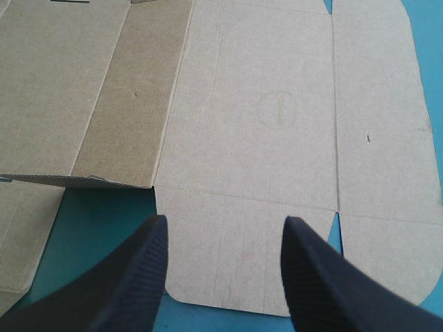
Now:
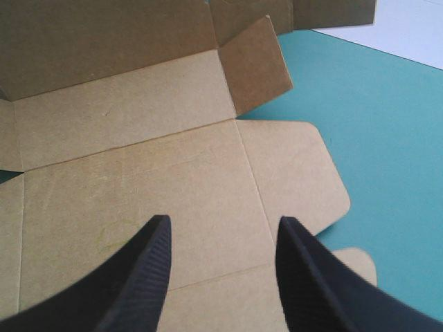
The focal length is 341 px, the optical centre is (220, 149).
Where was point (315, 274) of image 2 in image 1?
on the gripper
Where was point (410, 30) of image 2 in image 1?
out of view
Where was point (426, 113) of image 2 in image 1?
out of view
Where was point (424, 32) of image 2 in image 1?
out of view
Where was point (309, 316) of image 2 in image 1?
on the gripper
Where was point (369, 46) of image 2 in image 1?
out of view
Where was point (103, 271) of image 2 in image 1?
on the gripper
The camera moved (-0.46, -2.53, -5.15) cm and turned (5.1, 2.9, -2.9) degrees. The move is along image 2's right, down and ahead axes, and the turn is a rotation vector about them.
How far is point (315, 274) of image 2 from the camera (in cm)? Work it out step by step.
Same point in image 1: it moves with the camera, so can't triangulate
Estimated depth ≈ 8.2 cm
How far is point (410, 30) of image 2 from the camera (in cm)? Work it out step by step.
Same point in image 1: out of view, so can't triangulate
Estimated depth ≈ 60.0 cm
